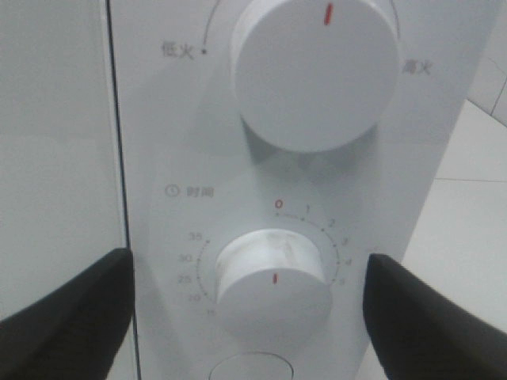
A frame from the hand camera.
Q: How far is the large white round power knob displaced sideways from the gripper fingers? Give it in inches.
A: 0.5 right
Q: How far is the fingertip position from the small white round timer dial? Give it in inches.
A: 0.3
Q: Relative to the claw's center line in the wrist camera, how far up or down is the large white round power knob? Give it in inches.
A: 2.5 up
